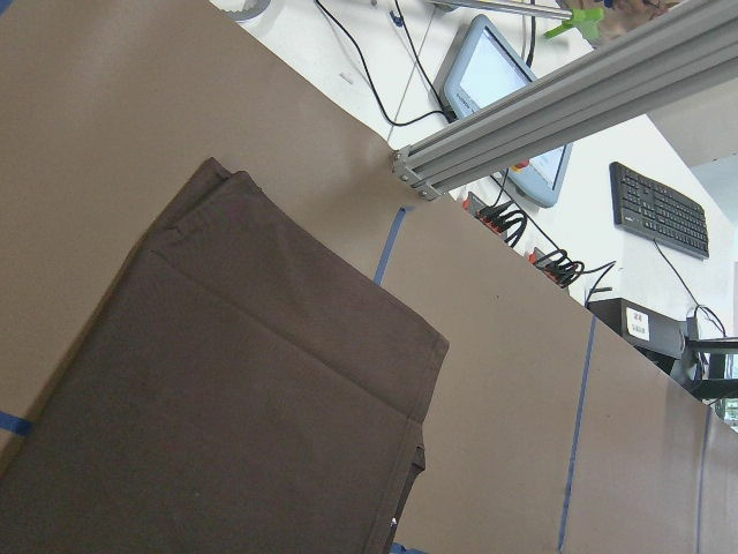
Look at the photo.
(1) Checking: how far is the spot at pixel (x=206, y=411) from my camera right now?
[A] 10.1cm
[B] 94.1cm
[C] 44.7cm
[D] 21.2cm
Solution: [C] 44.7cm
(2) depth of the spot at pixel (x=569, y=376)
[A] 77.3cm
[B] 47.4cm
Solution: [A] 77.3cm
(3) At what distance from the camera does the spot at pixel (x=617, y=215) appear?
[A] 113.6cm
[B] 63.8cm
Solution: [A] 113.6cm
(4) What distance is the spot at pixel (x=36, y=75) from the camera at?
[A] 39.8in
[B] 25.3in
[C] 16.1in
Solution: [C] 16.1in
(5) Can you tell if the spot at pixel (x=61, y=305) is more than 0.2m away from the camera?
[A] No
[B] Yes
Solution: [B] Yes
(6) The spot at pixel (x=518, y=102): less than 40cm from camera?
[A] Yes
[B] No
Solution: [B] No
